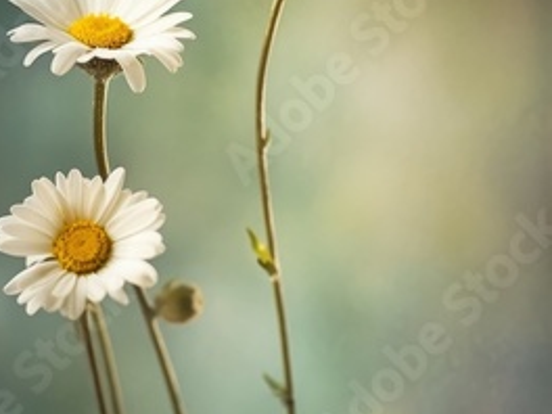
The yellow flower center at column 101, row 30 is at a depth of 413 mm.
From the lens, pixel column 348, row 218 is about 466 mm away.
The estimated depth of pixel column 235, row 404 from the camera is 457 mm.
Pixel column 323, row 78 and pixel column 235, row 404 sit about 93 mm from each other.
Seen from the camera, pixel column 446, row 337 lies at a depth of 470 mm.
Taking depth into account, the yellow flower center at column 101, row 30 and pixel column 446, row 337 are 135 mm apart.
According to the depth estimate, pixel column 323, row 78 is 466 mm from the camera.
